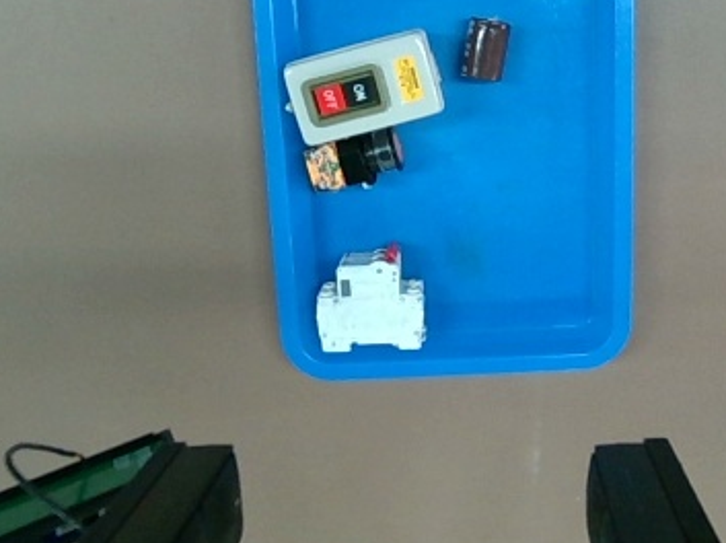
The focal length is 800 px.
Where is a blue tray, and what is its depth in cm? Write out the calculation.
Position in the image: (506, 210)
Edge pixels: (265, 153), (631, 142)
Size in the image = √((631 - 265)² + (153 - 142)²) = 366 px
Actual size ≈ 26.2 cm
Depth = focal length × actual size / size in the image = 800 × 26.2 / 366 = 57.3 cm
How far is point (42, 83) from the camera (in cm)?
58.4
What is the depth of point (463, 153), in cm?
60.2
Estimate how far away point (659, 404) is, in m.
0.653
